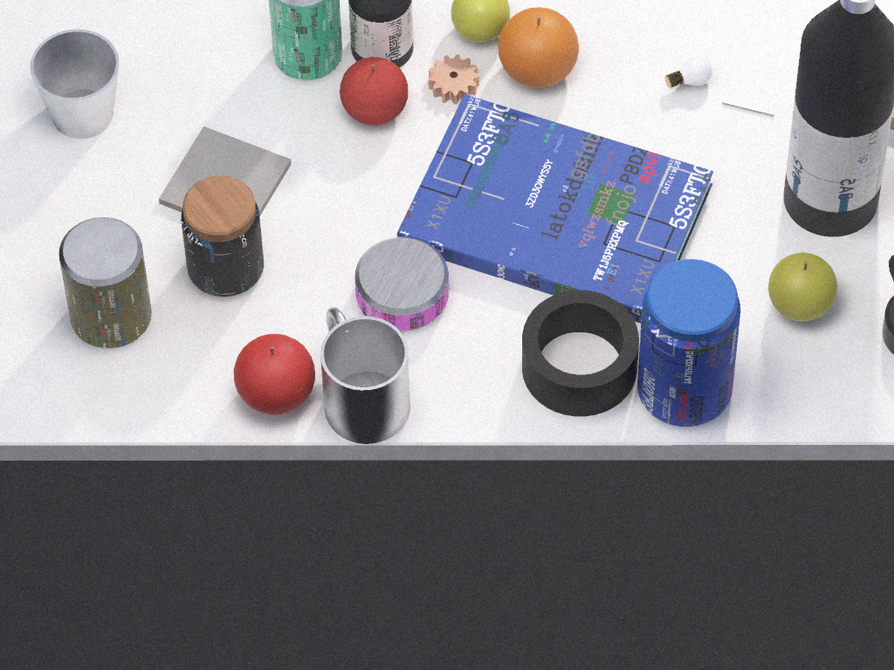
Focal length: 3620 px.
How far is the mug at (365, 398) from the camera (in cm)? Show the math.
Real size ≈ 11.5 cm
Edge pixels: (363, 316), (367, 444)
Size in the image = √((367 - 363)² + (444 - 316)²) = 128 px
Distance from the camera = focal length × real size / size in the image = 3620 × 11.5 / 128 = 325.2 cm
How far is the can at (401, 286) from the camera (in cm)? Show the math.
Real size ≈ 8.7 cm
Edge pixels: (401, 237), (401, 330)
Size in the image = 330 - 237 = 93 px
Distance from the camera = focal length × real size / size in the image = 3620 × 8.7 / 93 = 338.6 cm
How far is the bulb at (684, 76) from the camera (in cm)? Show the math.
Real size ≈ 4.5 cm
Edge pixels: (667, 85), (710, 64)
Size in the image = √((710 - 667)² + (85 - 64)²) = 48 px
Distance from the camera = focal length × real size / size in the image = 3620 × 4.5 / 48 = 339.4 cm
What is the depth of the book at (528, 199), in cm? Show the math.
Real size ≈ 25.0 cm
Edge pixels: (429, 167), (684, 249)
Size in the image = √((684 - 429)² + (249 - 167)²) = 268 px
Distance from the camera = focal length × real size / size in the image = 3620 × 25.0 / 268 = 337.7 cm
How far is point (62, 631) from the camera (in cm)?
393.4
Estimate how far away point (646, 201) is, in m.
3.33
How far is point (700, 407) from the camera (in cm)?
318.6
